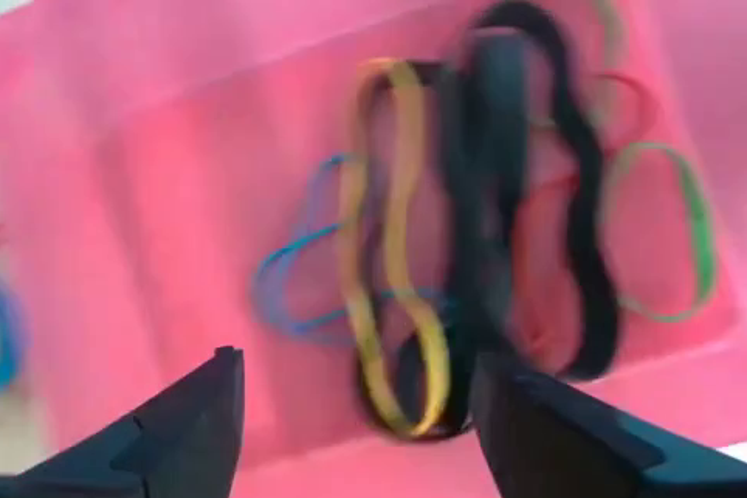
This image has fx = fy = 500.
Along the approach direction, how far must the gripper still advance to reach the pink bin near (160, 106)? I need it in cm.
14 cm.
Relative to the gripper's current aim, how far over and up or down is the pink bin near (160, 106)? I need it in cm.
8 cm to the left, 5 cm up.
